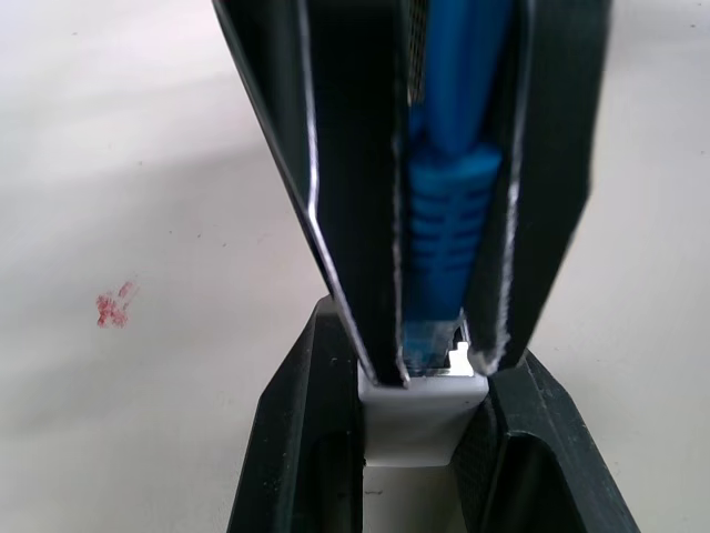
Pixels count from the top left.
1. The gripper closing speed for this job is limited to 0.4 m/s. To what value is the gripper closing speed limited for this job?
The gripper closing speed is limited to 0.4 m/s.
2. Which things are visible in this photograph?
A blue cable with a plug, a white block-shaped connector, black gripper fingers and a pale surface with a red smudge are visible.
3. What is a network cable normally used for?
Connecting devices to a network.
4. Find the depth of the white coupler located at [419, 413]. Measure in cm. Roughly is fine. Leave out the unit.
7
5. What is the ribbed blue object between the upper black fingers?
It is the plug end of a blue cable.
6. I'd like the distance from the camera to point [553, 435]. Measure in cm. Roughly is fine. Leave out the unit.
6
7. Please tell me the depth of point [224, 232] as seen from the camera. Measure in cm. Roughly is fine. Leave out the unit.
13
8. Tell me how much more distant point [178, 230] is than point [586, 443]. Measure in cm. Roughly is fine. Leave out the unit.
7
